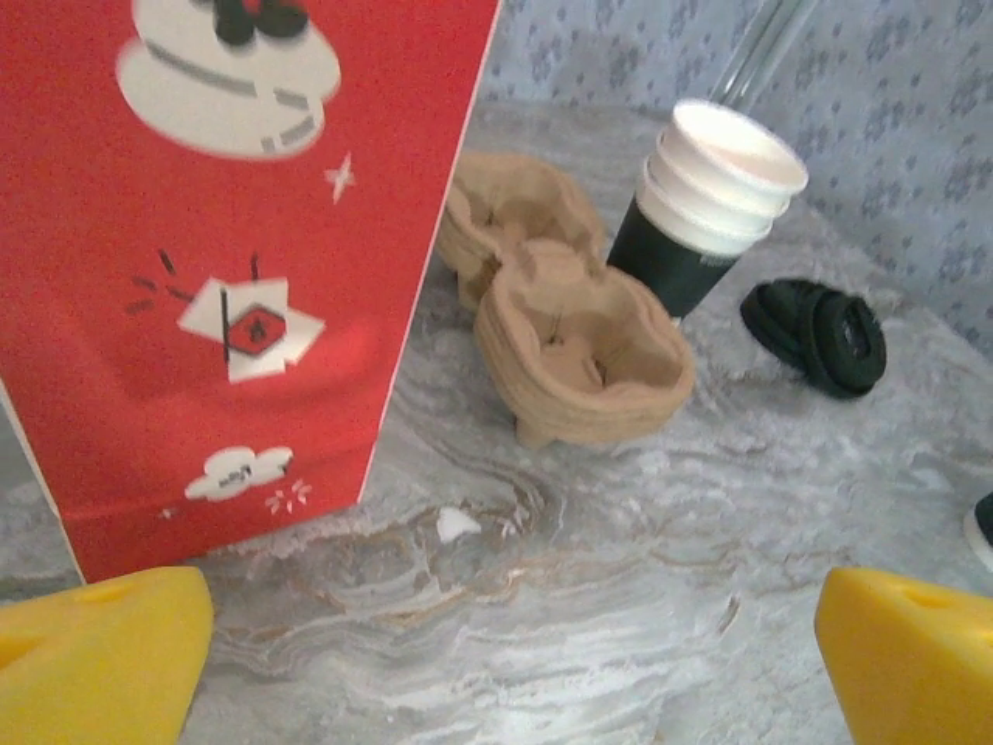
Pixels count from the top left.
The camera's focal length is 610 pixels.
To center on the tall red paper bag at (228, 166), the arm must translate left.
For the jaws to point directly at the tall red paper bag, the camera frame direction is up.
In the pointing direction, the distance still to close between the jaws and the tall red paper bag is 7 centimeters.
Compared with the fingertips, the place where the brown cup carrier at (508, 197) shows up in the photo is higher.
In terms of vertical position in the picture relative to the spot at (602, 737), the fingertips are further up.
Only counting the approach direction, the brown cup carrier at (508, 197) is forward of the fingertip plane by 36 centimeters.
